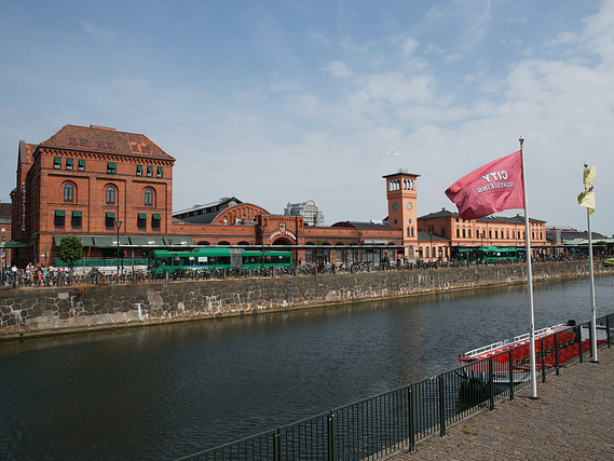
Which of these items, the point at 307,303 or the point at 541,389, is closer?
the point at 541,389

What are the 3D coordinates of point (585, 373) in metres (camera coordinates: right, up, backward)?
(9.25, -4.74, -15.04)

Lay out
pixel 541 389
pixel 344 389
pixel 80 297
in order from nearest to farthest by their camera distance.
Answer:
pixel 541 389
pixel 344 389
pixel 80 297

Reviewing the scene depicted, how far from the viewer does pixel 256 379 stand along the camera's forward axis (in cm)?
2063

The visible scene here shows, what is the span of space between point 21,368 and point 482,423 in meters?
22.2

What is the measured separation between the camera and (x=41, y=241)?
50.5 meters

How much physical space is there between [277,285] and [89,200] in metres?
25.4

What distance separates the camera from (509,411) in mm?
11670

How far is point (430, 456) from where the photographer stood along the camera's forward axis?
9224mm

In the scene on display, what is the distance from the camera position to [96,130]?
56.7 metres

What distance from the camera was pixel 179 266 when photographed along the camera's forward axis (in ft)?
156

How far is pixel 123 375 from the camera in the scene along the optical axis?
22.1 metres

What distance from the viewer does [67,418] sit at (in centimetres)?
1668

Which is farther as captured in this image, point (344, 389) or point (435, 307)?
point (435, 307)

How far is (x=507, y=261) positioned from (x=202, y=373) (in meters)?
69.1

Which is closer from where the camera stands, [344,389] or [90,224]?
[344,389]

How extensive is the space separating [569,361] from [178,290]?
28797mm

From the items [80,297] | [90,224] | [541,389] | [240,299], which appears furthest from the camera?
[90,224]

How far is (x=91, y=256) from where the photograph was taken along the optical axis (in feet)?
170

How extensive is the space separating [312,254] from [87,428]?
51289 millimetres

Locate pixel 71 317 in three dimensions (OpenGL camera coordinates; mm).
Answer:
(-16211, -6042, -32483)

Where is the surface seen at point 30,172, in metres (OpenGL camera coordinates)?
(-35.02, 7.39, -59.93)

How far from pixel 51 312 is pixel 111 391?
15.2 m
